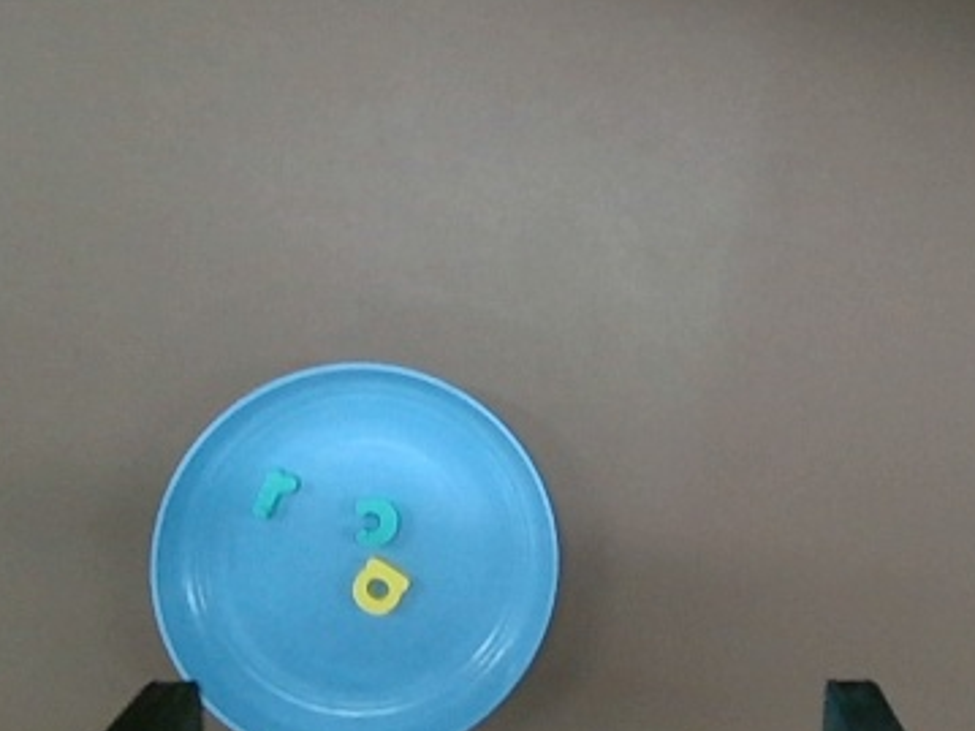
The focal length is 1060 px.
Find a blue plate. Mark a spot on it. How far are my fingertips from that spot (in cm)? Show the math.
Where the fingertips would meet: at (518, 700), depth ≈ 16.4 cm
Blue plate: at (354, 536), depth ≈ 53.9 cm
Forward = object depth - fingertip depth = 53.9 - 16.4 = 37.5 cm
Right of the fingertips ≈ -10.7 cm
Down from the fingertips ≈ 5.8 cm
Straight-line distance = sqrt(forward^2 + right^2 + down^2) = sqrt(37.5^2 + (-10.7)^2 + 5.8^2) = 39.4 cm
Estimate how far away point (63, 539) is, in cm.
53.0
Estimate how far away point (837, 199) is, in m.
0.569
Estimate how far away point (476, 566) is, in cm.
54.2
